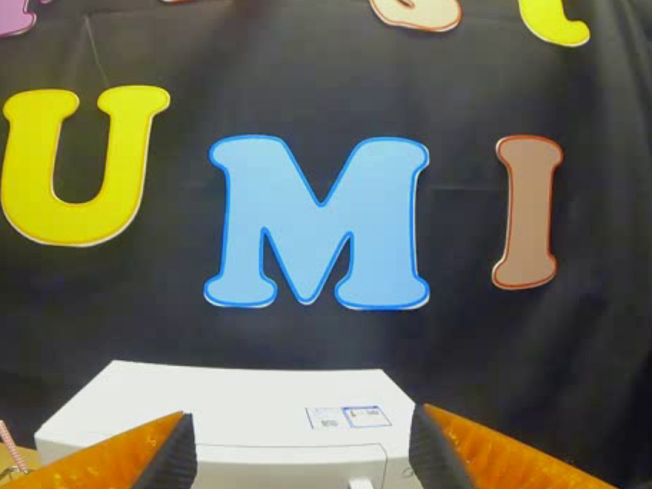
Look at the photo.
please estimate depth for the white microwave at (250, 478)
Answer in centimeters. No need to be exact. Number only.

37

Which is the more distant of point (279, 37) and point (96, 382)?

point (279, 37)

How far is point (168, 308) from me, looking through this camera, in centimeters? No need to be exact. Number only.

68

